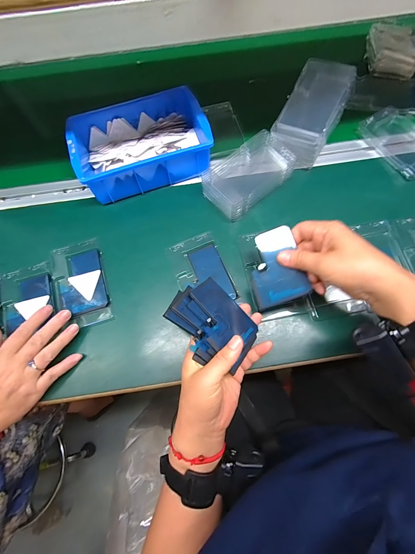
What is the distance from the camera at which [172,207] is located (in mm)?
416

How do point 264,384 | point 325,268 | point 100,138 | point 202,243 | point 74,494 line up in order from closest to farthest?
point 325,268, point 202,243, point 100,138, point 264,384, point 74,494

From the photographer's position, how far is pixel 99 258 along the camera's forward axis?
1.262 feet

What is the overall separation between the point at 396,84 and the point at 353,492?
2.153ft

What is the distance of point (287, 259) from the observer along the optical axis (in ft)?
1.016

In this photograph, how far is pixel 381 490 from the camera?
20.2cm

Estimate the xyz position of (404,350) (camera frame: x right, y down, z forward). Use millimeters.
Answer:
(190, 71, 255)

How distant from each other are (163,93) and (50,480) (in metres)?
1.127

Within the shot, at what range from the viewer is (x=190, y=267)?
0.379 m

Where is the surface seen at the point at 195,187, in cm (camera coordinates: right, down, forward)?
(-1.9, -14.3, 42.5)

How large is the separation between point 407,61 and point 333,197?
0.973 feet

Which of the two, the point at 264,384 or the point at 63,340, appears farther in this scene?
the point at 264,384

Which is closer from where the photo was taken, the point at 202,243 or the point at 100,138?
the point at 202,243

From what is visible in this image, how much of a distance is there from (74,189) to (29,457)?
54.8 centimetres

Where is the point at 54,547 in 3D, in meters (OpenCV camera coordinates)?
(-0.478, 0.845, 0.827)

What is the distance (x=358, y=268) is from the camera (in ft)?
0.862

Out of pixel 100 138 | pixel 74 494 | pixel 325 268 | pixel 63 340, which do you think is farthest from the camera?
pixel 74 494

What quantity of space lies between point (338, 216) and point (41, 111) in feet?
2.413

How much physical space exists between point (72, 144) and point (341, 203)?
42.4cm

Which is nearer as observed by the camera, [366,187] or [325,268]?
[325,268]

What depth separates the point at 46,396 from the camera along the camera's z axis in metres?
0.330

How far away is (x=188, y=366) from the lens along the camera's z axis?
11.16 inches

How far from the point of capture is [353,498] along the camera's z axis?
0.205m
